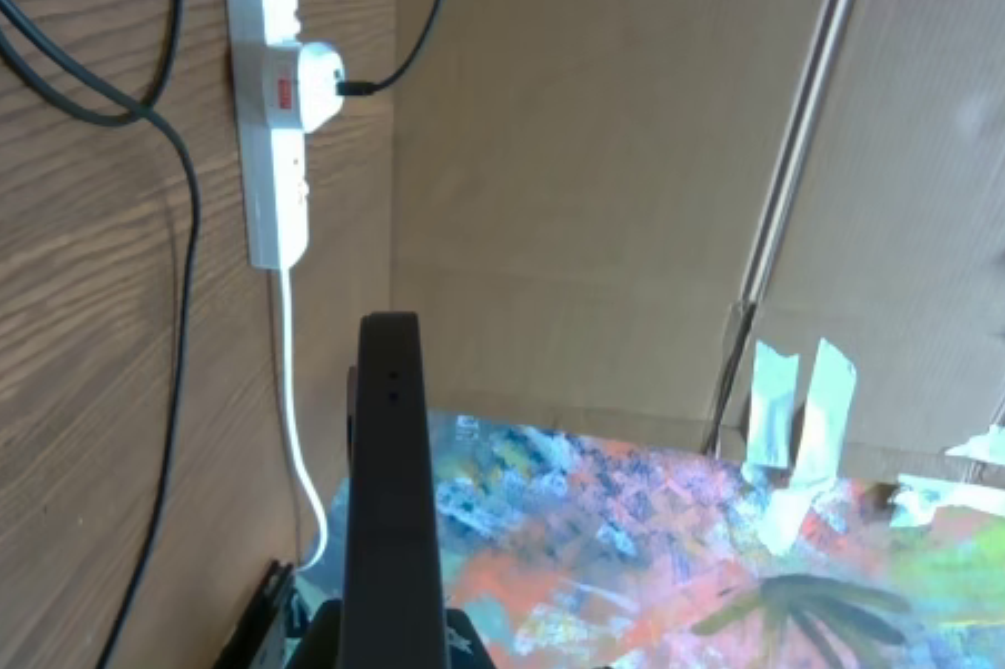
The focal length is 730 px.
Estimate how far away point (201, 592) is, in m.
0.511
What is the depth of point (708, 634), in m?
1.065
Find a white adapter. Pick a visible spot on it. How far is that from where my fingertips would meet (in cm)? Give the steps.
Where the fingertips would meet: at (397, 637), depth ≈ 9.5 cm
White adapter: at (285, 70), depth ≈ 42.9 cm
Forward = object depth - fingertip depth = 42.9 - 9.5 = 33.4 cm
Right of the fingertips ≈ -7.0 cm
Down from the fingertips ≈ -21.9 cm
Straight-line distance = √(forward² + right² + down²) = √(33.4² + (-7.0)² + (-21.9)²) = 40.5 cm
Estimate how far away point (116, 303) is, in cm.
36.9
